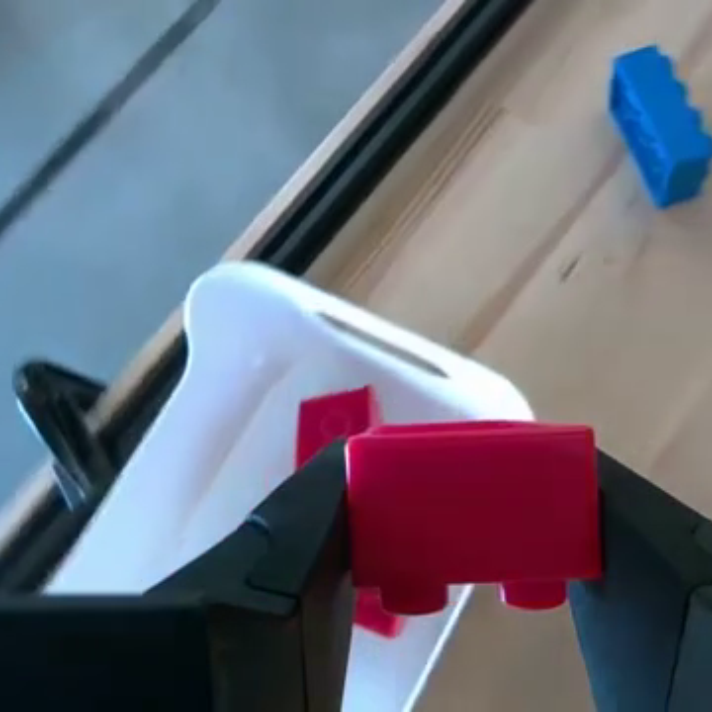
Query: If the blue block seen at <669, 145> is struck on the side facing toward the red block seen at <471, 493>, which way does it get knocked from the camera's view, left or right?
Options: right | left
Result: right
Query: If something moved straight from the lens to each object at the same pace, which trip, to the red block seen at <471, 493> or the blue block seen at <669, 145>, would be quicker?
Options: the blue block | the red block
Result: the red block
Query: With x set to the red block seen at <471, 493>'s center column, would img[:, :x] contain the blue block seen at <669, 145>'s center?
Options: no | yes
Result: no
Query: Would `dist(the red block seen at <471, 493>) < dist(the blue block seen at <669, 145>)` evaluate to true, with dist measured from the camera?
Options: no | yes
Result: yes
